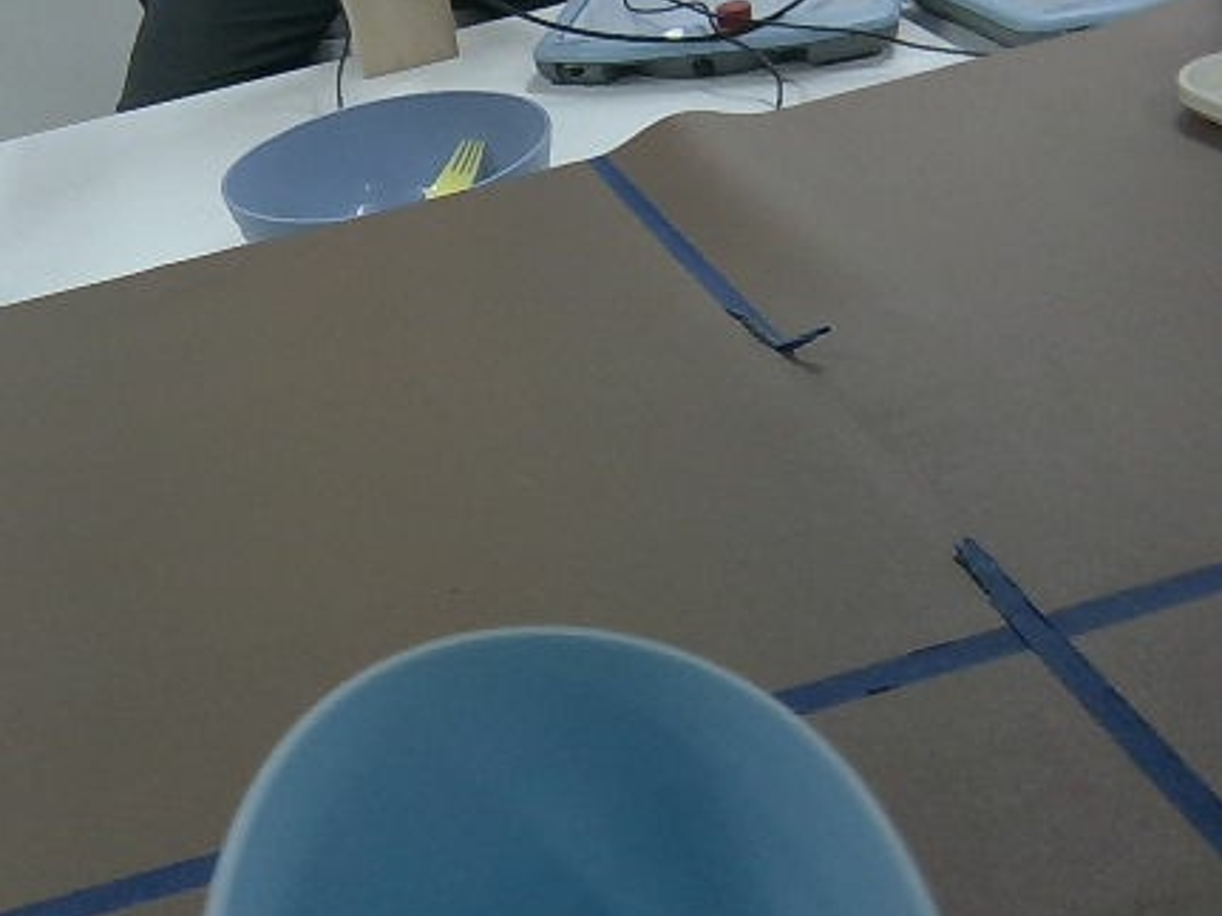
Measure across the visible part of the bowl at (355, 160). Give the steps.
Physical size ≈ 19.6 cm
Opposite edges: (224, 194), (545, 114)
Size in pixels = √((545 - 224)² + (194 - 114)²) = 331 px
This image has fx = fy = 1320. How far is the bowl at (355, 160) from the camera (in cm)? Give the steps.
Depth = focal length × physical size / size in pixels = 1320 × 19.6 / 331 = 78.2 cm
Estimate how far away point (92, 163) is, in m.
1.17
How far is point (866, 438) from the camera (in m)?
0.44
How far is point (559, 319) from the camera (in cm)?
54.3
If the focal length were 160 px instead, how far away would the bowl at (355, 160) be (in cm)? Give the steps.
Depth = focal length × physical size / size in pixels = 160 × 19.6 / 331 = 9.5 cm
